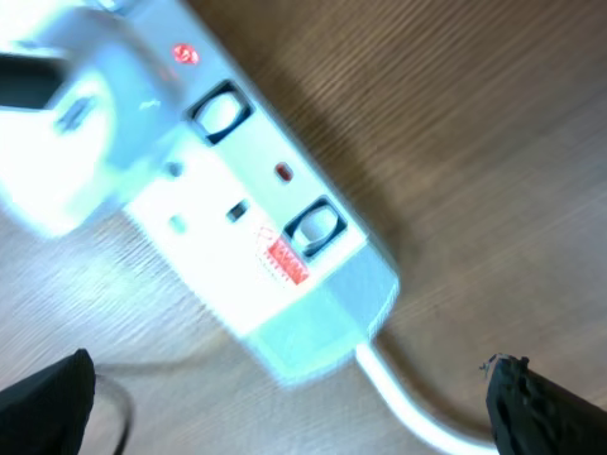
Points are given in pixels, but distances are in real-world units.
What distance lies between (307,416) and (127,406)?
0.098 metres

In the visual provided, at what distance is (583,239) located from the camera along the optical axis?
0.518ft

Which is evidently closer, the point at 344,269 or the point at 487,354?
the point at 344,269

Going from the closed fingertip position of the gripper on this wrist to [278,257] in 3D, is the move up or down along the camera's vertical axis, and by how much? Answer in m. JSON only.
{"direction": "up", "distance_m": 0.024}

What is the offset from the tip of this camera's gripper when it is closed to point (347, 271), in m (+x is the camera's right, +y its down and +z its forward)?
(0.019, -0.018, 0.059)

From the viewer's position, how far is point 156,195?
0.151m

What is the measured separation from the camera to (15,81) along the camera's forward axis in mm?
100

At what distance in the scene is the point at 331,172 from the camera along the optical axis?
16.5 centimetres

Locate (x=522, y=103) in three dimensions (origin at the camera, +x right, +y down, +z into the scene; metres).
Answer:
(0.079, -0.045, 0.148)

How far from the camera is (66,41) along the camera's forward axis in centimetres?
10.9

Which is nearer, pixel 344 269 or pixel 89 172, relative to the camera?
pixel 89 172

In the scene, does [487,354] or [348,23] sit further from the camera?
[487,354]

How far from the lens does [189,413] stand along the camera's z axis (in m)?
0.211

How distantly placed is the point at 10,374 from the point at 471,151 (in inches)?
10.30

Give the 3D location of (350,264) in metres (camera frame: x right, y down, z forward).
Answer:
(0.018, 0.014, 0.153)

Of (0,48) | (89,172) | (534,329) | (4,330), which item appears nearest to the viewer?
(89,172)

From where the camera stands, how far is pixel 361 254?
0.503 ft

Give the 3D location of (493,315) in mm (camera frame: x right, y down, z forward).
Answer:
(79, 36, 171)

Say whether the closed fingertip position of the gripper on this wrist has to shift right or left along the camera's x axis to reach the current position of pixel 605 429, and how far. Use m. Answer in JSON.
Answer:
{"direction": "right", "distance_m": 0.049}

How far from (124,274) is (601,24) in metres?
0.213

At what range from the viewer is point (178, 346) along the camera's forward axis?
0.200m

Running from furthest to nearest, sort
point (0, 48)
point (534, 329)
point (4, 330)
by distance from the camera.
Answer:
point (4, 330), point (534, 329), point (0, 48)

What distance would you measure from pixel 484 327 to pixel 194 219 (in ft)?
0.417

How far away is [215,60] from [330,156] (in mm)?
56

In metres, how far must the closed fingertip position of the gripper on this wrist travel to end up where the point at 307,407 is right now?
0.116

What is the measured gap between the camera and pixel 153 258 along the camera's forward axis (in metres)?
0.188

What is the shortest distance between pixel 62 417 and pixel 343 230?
10.2 cm
